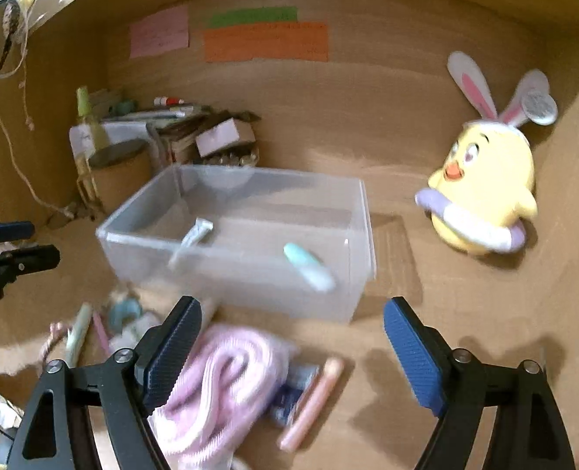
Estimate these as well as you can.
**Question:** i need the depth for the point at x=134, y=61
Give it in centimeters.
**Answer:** 38

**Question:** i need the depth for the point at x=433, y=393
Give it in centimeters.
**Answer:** 6

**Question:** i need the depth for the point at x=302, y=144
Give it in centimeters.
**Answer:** 43

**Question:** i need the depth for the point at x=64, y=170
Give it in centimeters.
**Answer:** 38

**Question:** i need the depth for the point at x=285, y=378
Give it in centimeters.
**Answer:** 18

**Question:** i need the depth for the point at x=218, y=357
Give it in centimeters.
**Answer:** 17

